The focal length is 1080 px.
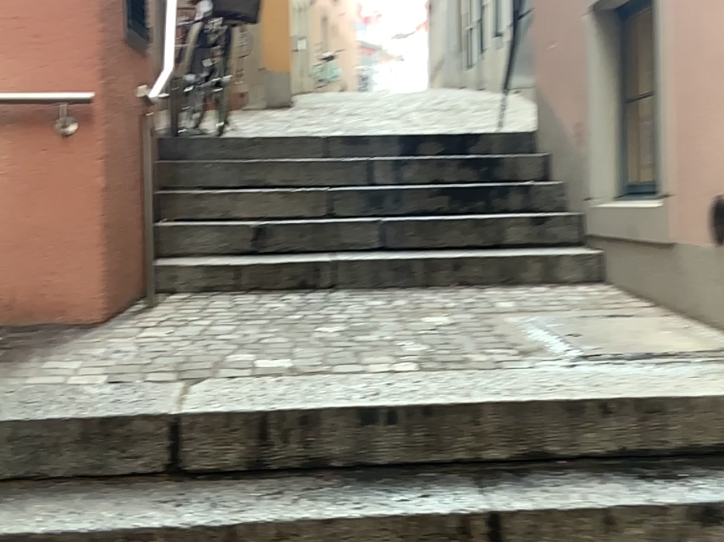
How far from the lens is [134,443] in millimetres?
2610

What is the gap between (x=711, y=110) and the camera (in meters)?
3.68

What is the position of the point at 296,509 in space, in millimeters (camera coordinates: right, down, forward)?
(-149, 542, 2496)

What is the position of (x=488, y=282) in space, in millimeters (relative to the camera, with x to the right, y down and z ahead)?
(585, 50, 4967)

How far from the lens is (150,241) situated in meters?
4.57

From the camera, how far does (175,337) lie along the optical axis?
3.59 m

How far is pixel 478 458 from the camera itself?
2677 mm

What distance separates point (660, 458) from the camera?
2708 mm

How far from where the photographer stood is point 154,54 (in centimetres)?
472

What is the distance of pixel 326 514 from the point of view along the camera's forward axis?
2.48 metres

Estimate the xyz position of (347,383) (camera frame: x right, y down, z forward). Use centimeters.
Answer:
(-4, 29, 284)

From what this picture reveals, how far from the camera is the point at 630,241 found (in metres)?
4.70

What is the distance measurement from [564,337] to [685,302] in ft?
1.98
